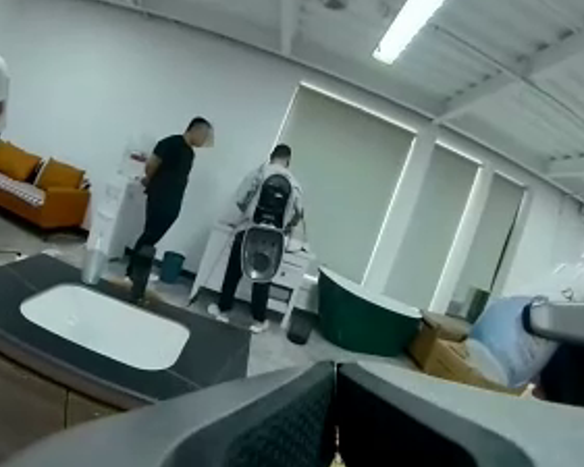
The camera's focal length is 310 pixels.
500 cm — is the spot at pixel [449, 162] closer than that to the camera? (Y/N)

Y

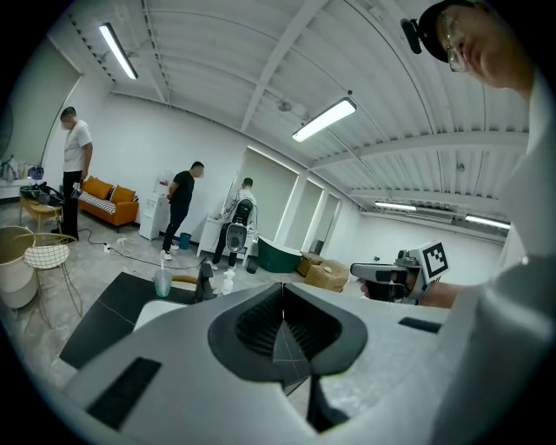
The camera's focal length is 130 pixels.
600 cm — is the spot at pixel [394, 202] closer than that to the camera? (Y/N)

Y

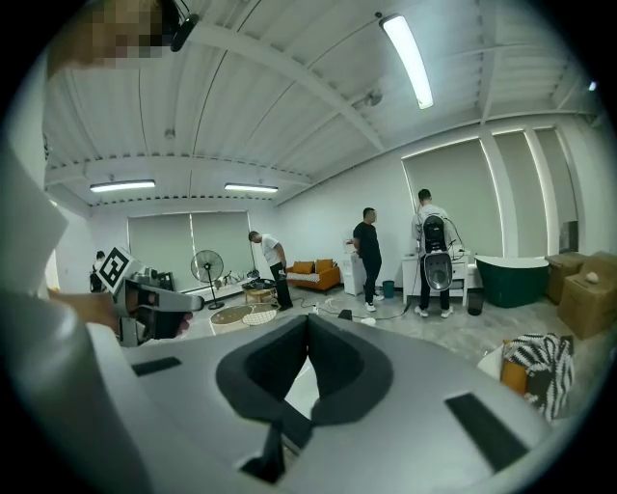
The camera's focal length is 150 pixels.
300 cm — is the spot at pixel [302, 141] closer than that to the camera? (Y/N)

Y

